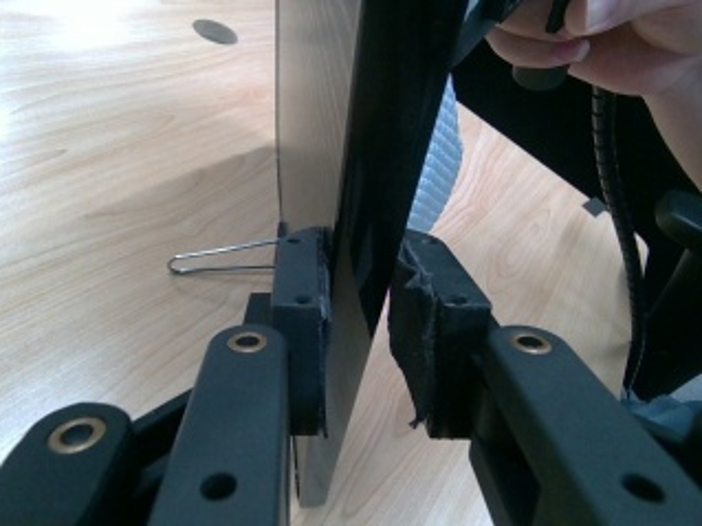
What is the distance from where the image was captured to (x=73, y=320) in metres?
0.236

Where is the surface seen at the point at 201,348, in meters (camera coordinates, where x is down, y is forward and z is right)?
(0.048, 0.259, -0.084)

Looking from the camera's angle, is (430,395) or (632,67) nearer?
(430,395)

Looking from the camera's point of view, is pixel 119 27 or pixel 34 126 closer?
pixel 34 126

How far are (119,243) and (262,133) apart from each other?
0.183 meters

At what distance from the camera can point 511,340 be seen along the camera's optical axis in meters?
0.075

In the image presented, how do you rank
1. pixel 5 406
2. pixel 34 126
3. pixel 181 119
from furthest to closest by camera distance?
pixel 181 119 > pixel 34 126 > pixel 5 406

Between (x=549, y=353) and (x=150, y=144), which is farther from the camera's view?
(x=150, y=144)

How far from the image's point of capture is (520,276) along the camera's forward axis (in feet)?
1.460

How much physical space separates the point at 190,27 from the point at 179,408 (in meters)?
0.512

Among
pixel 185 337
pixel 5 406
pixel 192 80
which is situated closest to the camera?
pixel 5 406

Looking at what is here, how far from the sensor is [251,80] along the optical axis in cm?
46.6

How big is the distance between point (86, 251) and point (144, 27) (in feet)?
0.957

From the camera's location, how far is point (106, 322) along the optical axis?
0.244 metres

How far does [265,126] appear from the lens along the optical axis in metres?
0.423

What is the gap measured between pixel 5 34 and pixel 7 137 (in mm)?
129

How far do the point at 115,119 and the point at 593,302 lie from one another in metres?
0.450

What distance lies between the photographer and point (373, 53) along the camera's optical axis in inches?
2.56

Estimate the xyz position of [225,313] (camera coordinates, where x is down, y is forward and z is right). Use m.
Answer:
(0.030, 0.281, -0.076)

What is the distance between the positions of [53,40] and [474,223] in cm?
40.6

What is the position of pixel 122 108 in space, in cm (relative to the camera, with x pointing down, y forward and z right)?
(-12.1, 35.7, -17.9)

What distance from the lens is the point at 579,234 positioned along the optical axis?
551mm

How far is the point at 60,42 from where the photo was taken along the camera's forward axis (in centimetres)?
37.5
